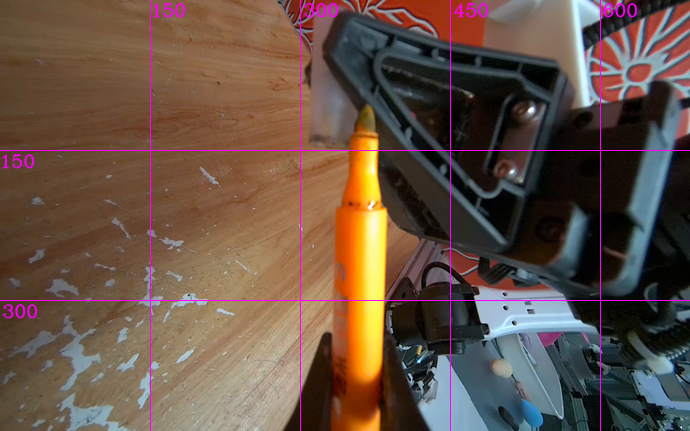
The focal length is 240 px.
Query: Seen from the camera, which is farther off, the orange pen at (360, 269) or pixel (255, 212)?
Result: pixel (255, 212)
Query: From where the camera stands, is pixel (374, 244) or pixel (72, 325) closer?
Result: pixel (374, 244)
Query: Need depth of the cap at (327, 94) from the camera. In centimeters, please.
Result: 7.3cm
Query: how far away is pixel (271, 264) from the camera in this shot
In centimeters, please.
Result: 32.1cm
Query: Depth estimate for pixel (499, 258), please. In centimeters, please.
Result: 8.4cm
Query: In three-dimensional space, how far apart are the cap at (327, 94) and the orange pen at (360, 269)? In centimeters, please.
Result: 4.9cm
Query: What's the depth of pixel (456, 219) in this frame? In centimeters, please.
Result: 8.2cm
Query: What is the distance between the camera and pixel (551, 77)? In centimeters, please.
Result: 8.4cm
